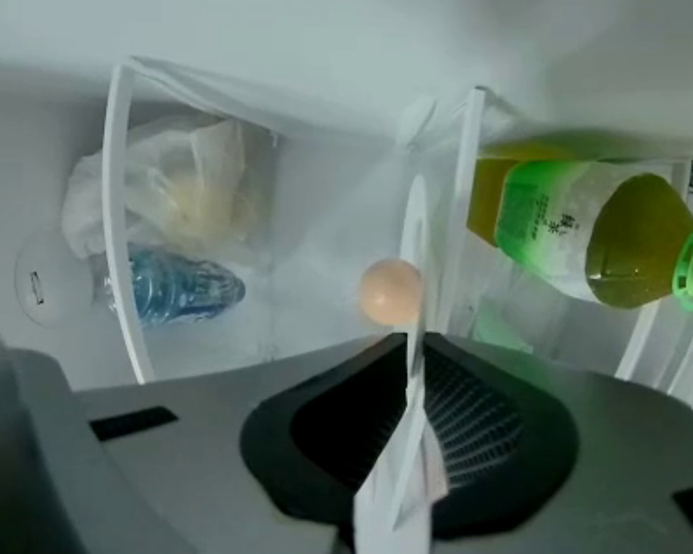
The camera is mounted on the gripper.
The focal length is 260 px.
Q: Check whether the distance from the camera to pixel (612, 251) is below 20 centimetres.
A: Yes.
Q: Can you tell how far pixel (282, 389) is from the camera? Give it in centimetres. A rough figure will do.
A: Looks like 8 centimetres.
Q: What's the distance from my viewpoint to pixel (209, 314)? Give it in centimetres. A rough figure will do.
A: Somewhere near 29 centimetres.
